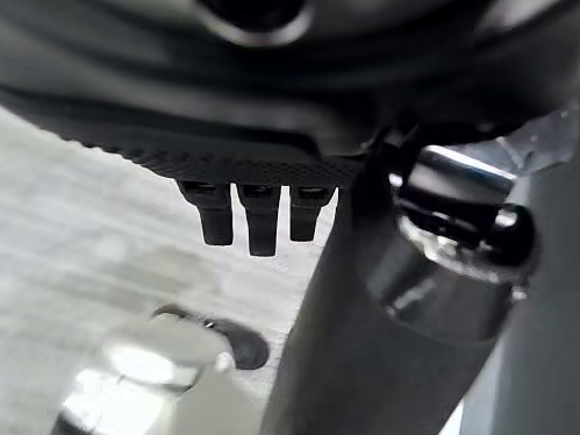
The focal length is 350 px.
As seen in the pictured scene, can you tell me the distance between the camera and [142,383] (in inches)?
9.37

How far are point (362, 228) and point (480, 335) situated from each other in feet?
0.095

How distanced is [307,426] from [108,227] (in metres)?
0.563

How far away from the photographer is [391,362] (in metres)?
0.066

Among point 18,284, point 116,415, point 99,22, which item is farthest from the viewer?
point 18,284

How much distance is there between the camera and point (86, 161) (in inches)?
22.54

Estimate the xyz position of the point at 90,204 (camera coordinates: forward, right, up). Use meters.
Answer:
(0.562, -0.308, 0.019)

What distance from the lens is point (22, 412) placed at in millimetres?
492

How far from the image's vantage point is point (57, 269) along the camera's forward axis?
0.534 metres

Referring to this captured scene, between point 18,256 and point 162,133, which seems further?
point 18,256

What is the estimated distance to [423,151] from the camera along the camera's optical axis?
0.063 metres

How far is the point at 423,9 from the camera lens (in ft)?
0.145

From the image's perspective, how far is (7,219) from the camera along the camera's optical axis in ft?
1.733

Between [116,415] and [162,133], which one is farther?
[116,415]

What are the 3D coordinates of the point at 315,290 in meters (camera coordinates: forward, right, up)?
(0.082, 0.006, -0.017)

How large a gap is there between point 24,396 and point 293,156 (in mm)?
628

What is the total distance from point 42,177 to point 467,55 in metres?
0.638

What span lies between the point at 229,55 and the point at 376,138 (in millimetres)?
28

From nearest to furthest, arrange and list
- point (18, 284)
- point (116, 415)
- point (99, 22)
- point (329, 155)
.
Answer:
point (99, 22)
point (329, 155)
point (116, 415)
point (18, 284)

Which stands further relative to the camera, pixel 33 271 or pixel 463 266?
pixel 33 271

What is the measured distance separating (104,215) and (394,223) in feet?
1.934

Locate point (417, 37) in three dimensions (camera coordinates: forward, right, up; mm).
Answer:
(47, 16, 23)

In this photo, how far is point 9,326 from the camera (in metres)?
0.505
